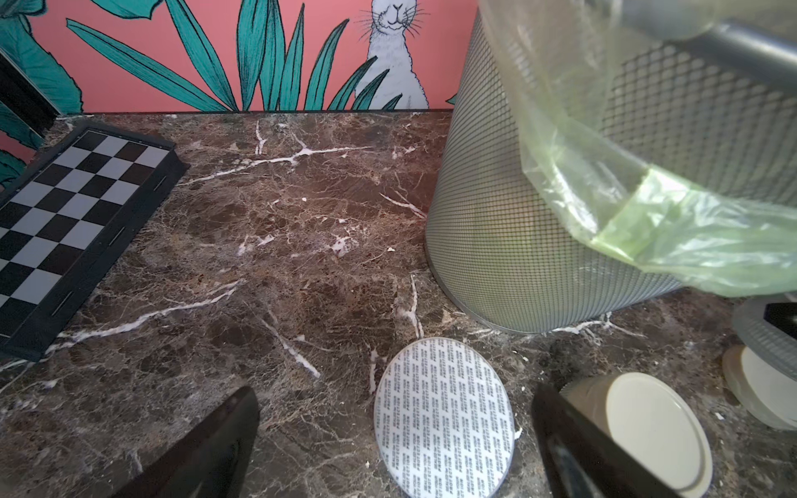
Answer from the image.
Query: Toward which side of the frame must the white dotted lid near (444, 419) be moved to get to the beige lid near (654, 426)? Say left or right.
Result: right
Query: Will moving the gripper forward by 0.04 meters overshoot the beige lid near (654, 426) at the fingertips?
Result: no
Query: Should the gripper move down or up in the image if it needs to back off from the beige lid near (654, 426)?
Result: up
